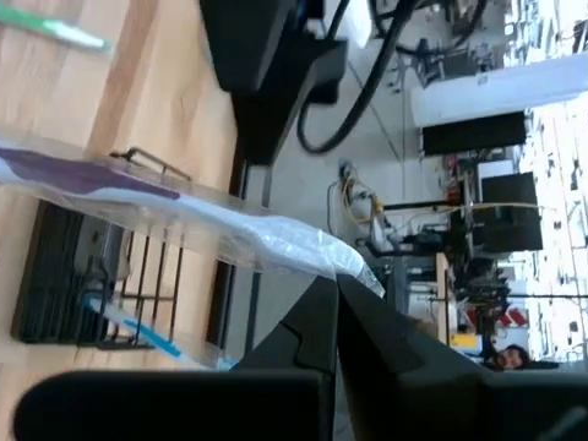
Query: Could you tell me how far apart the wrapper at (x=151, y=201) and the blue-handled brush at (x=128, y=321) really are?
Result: The direct distance between the wrapper at (x=151, y=201) and the blue-handled brush at (x=128, y=321) works out to 10.4 inches.
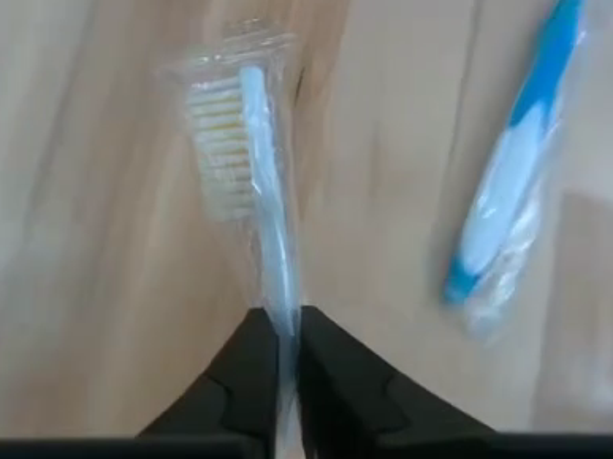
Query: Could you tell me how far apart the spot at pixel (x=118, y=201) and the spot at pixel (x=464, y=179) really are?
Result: The direct distance between the spot at pixel (x=118, y=201) and the spot at pixel (x=464, y=179) works out to 4.3 inches.
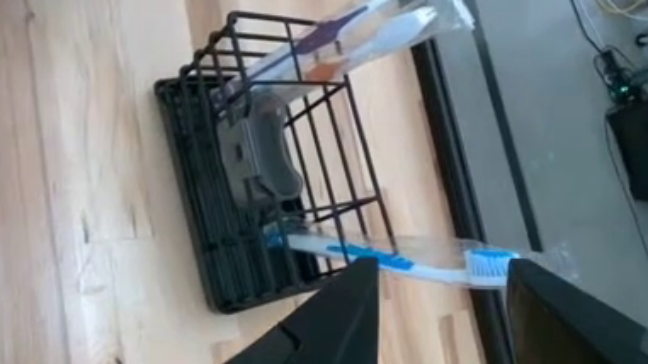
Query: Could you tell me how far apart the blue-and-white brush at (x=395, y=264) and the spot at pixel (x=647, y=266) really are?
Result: The direct distance between the blue-and-white brush at (x=395, y=264) and the spot at pixel (x=647, y=266) works out to 105.6 inches.
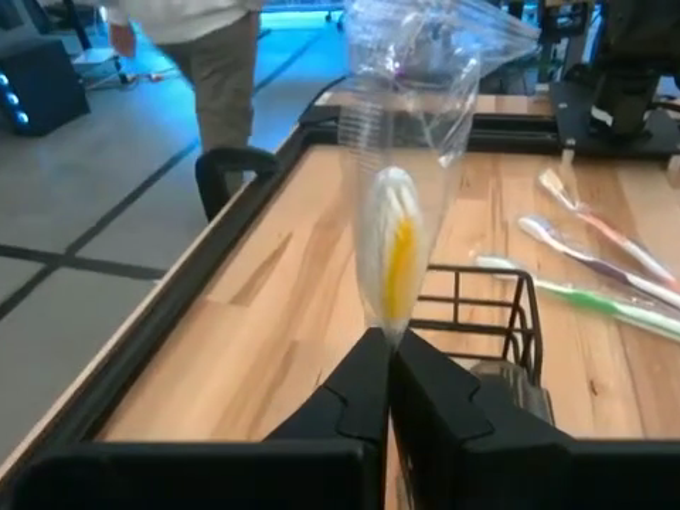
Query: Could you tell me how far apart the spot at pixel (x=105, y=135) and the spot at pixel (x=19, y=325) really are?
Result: The direct distance between the spot at pixel (x=105, y=135) and the spot at pixel (x=19, y=325) works out to 67.6 inches.
